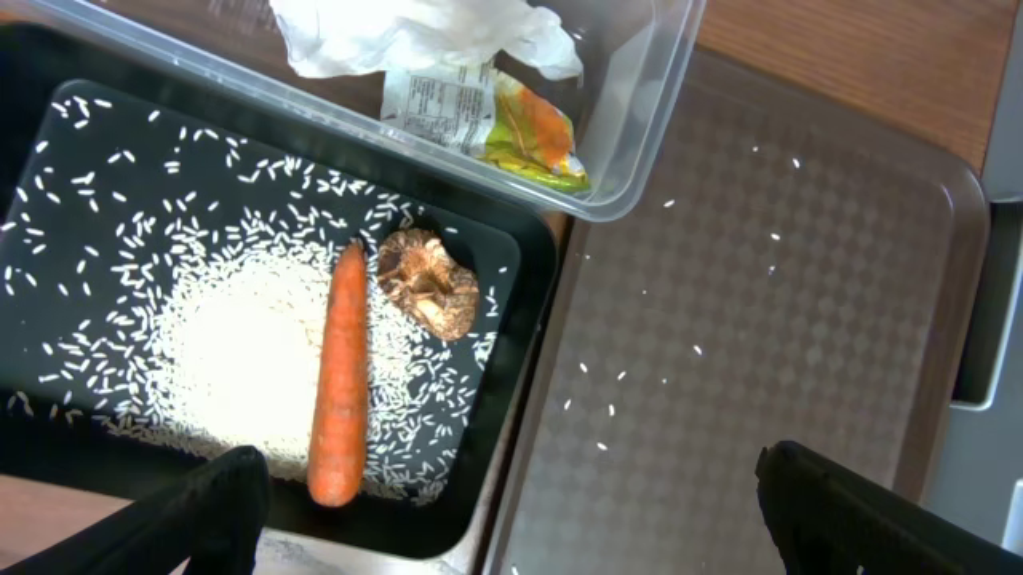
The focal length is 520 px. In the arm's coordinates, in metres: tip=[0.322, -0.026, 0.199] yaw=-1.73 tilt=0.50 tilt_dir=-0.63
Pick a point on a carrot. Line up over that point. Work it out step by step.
Carrot: at (342, 393)
Where the gripper would land: (426, 342)
Error right in the picture ≈ -0.043 m
Error up in the picture ≈ -0.023 m
Picture right, in the arm's axes = (cos(yaw), sin(yaw)) = (cos(-1.73), sin(-1.73)) = (-0.159, -0.987)
Picture up, in the arm's axes = (-sin(yaw), cos(yaw)) = (0.987, -0.159)
Move = error right × picture right + error up × picture up = -0.043 × (-0.159, -0.987) + (-0.023) × (0.987, -0.159) = (-0.016, 0.046) m
Goal = tip + move = (0.322, -0.026) + (-0.016, 0.046) = (0.306, 0.020) m
Length of the move = √((-0.016)² + 0.046²) = 0.049 m
Lined up already (within 0.02 m)? 0.049 ≥ 0.02, so no
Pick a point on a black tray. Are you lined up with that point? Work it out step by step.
Black tray: at (93, 462)
Where the gripper would land: (426, 342)
Error right in the picture ≈ -0.160 m
Error up in the picture ≈ -0.054 m
Picture right, in the arm's axes = (cos(yaw), sin(yaw)) = (cos(-1.73), sin(-1.73)) = (-0.159, -0.987)
Picture up, in the arm's axes = (-sin(yaw), cos(yaw)) = (0.987, -0.159)
Move = error right × picture right + error up × picture up = -0.160 × (-0.159, -0.987) + (-0.054) × (0.987, -0.159) = (-0.028, 0.167) m
Goal = tip + move = (0.322, -0.026) + (-0.028, 0.167) = (0.294, 0.141) m
Length of the move = √((-0.028)² + 0.167²) = 0.169 m
Lined up (within 0.02 m)? 0.169 ≥ 0.02, so no
